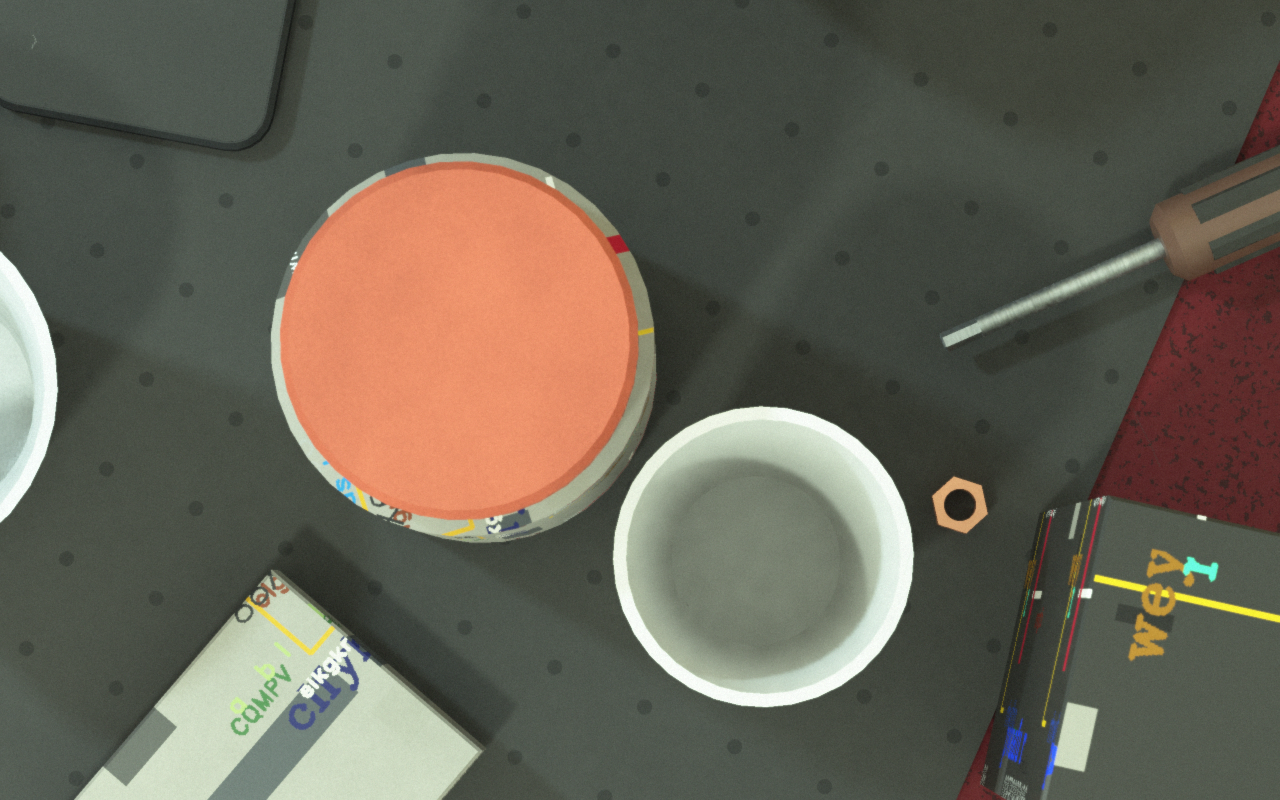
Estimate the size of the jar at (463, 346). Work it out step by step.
Actual size ≈ 9.0 cm
Opposite edges: (463, 153), (463, 540)
Apparent size = 540 − 153 = 387 px
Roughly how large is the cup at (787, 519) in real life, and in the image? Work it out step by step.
Actual size ≈ 7.0 cm
Opposite edges: (680, 680), (846, 432)
Apparent size = √((846 − 680)² + (680 − 432)²) = 298 px
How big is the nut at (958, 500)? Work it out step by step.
Actual size ≈ 1.5 cm
Opposite edges: (953, 477), (965, 533)
Apparent size = √((965 − 953)² + (533 − 477)²) = 57 px
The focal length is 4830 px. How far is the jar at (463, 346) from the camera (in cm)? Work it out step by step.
Distance = focal length × actual size / apparent size = 4830 × 9.0 / 387 = 112.3 cm
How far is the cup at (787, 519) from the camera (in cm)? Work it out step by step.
Distance = focal length × actual size / apparent size = 4830 × 7.0 / 298 = 113.5 cm
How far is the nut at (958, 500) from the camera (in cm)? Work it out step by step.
Distance = focal length × actual size / apparent size = 4830 × 1.5 / 57 = 127.1 cm
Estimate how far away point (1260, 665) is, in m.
1.035
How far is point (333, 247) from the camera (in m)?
1.097
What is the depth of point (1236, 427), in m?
1.239
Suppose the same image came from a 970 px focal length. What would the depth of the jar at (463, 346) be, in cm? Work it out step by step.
Distance = focal length × actual size / apparent size = 970 × 9.0 / 387 = 22.6 cm
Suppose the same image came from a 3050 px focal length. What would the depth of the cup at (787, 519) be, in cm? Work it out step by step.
Distance = focal length × actual size / apparent size = 3050 × 7.0 / 298 = 71.6 cm
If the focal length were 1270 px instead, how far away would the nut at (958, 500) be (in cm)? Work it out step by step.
Distance = focal length × actual size / apparent size = 1270 × 1.5 / 57 = 33.4 cm
